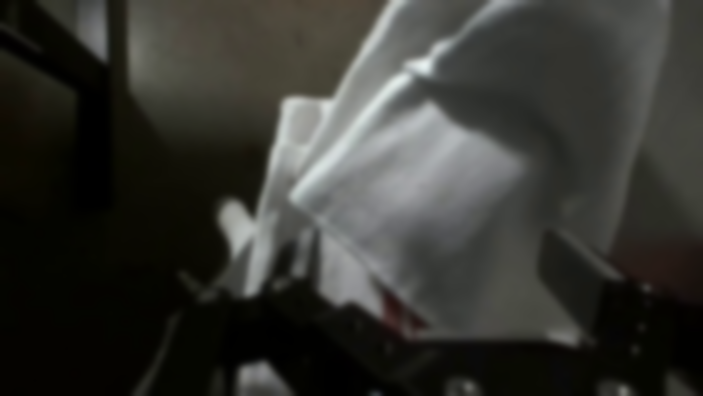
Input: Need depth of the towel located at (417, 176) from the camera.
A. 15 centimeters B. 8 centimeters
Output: A
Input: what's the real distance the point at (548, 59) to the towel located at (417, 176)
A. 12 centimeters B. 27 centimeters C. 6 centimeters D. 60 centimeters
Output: C
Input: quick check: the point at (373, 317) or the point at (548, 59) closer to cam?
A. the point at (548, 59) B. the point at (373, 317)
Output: B
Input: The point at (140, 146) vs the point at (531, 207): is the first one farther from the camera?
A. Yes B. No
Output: A
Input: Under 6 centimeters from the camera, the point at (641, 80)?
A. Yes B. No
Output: B
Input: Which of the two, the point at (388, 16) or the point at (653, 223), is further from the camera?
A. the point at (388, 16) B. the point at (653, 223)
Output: B
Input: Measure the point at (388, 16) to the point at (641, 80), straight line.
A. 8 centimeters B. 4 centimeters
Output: A
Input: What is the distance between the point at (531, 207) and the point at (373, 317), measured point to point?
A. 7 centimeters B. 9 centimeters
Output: B
